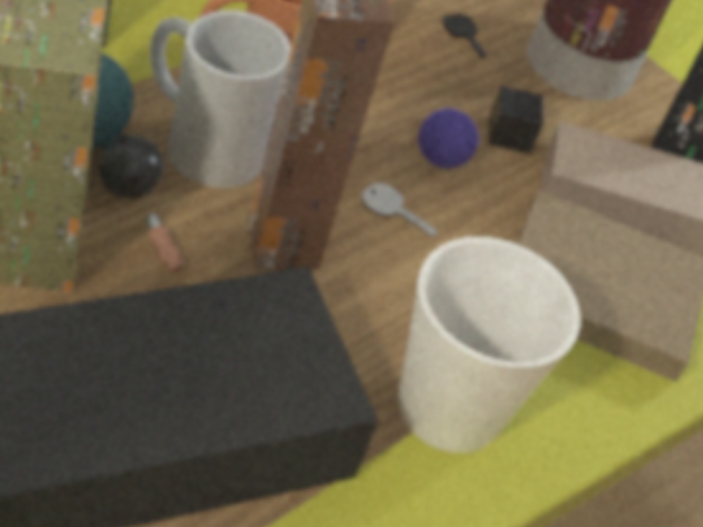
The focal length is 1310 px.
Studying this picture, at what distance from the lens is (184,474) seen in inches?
26.66

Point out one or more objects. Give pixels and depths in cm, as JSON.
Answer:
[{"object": "box", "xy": [31, 123], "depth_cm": 68.7}, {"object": "cup", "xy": [490, 319], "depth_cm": 78.8}]

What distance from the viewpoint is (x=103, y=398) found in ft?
2.224

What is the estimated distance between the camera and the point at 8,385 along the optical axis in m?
0.670

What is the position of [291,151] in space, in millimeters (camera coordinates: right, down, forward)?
(-35, -65, 761)

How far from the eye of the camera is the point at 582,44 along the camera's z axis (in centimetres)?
99.2

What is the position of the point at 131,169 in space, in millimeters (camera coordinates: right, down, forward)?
(-139, -59, 821)

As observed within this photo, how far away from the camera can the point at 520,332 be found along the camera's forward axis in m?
0.778

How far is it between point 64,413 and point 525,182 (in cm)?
41.2

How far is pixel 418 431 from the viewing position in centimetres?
77.6

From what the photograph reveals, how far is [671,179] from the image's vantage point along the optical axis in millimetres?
933

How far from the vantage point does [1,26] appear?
2.207ft
